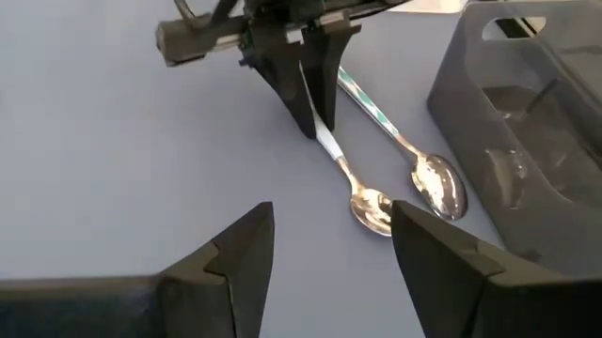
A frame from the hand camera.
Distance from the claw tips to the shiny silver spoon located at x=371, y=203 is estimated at 0.118 metres.
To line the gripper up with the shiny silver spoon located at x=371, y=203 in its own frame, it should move 0.040 metres right and 0.044 metres down.
